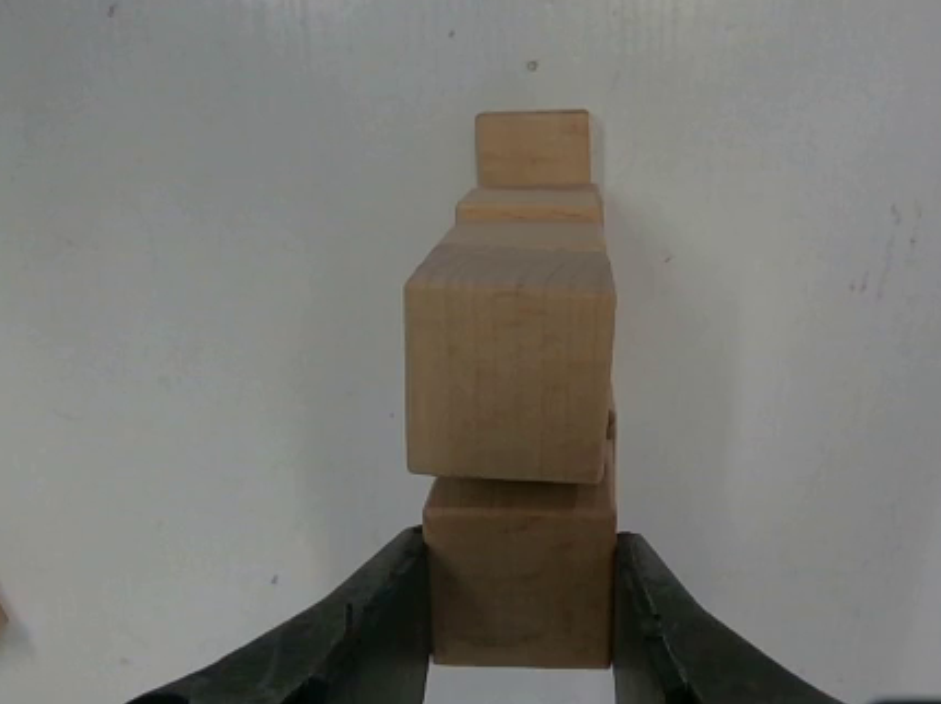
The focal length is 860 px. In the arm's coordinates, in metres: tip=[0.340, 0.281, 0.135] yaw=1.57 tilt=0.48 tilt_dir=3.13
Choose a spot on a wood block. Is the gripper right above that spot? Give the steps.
Wood block: pixel (519, 580)
Going straight down, the gripper lands at: (523, 548)
Offset right in the image ≈ 0.000 m
Offset up in the image ≈ 0.001 m
Image right, in the arm's axes = (cos(yaw), sin(yaw)) = (cos(1.57), sin(1.57)) = (0.001, 1.000)
Image up, in the arm's axes = (-sin(yaw), cos(yaw)) = (-1.000, 0.001)
Move = offset right × image right + offset up × image up = 0.000 × (0.001, 1.000) + 0.001 × (-1.000, 0.001) = (-0.001, 0.000) m
Goal = tip + move = (0.340, 0.281) + (-0.001, 0.000) = (0.339, 0.281) m
Length of the move = √((-0.001)² + 0.000²) = 0.001 m
Lined up (within 0.02 m)? 0.001 < 0.02, so yes
